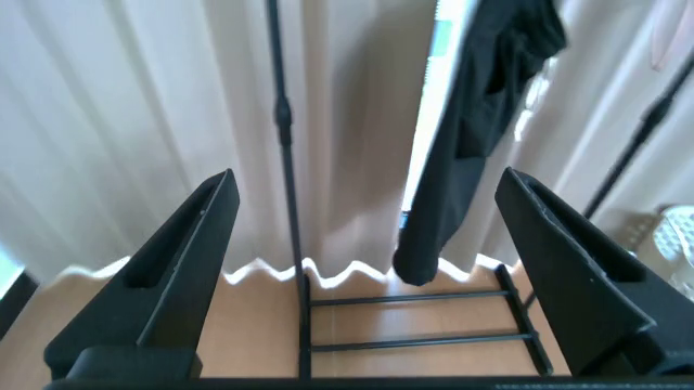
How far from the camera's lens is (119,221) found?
3.972 ft

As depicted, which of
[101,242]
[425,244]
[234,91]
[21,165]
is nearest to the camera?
[425,244]

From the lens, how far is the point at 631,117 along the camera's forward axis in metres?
0.98

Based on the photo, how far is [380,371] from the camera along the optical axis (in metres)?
1.14

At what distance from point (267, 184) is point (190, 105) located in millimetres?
312

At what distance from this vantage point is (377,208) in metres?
1.17

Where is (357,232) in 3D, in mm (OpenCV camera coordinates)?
(46, 128, 1267)

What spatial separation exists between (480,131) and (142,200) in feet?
3.42

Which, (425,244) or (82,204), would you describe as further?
(82,204)

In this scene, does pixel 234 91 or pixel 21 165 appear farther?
pixel 21 165

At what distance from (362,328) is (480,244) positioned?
20.56 inches

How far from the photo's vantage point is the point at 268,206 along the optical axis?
1.15 meters

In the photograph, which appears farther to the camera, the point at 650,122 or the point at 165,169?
the point at 165,169

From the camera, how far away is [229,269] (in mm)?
1370

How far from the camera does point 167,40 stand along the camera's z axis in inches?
30.50

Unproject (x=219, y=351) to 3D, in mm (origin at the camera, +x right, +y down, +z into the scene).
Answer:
(-417, 520, 1182)

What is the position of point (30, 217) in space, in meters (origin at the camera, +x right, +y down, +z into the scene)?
(-1.045, 0.069, 1.172)

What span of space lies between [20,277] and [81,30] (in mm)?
1055

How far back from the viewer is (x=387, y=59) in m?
0.83

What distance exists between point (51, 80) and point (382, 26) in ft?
2.62

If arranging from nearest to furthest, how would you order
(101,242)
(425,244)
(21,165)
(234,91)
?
(425,244) → (234,91) → (21,165) → (101,242)

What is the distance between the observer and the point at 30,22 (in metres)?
0.75

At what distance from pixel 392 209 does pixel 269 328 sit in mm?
600
